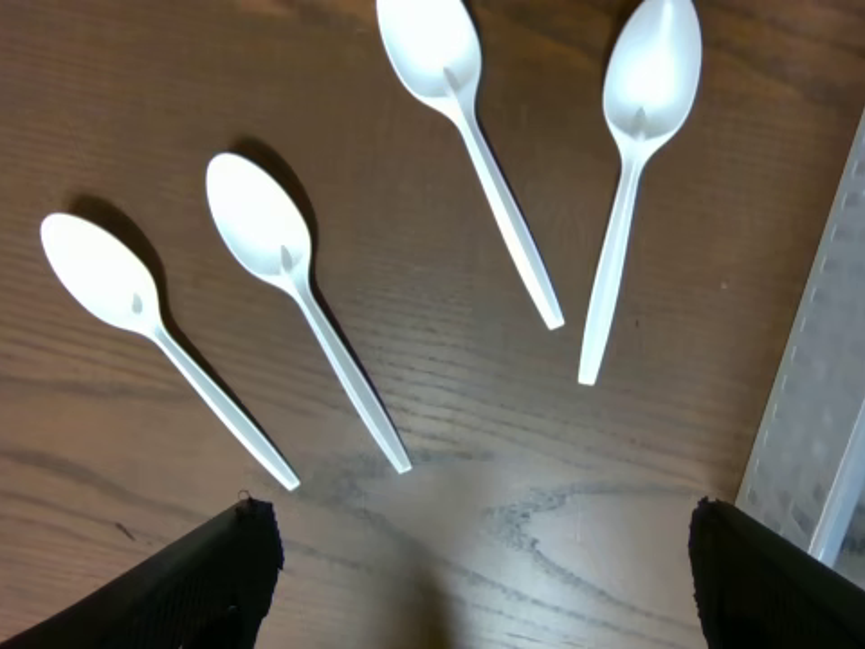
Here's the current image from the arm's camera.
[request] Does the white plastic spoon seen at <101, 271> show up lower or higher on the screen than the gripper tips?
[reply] Higher
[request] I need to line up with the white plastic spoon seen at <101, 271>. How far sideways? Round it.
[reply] Left 17 centimetres
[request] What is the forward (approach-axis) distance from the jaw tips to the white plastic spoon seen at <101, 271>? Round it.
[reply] 18 centimetres
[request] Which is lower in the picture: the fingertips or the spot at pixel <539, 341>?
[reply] The fingertips
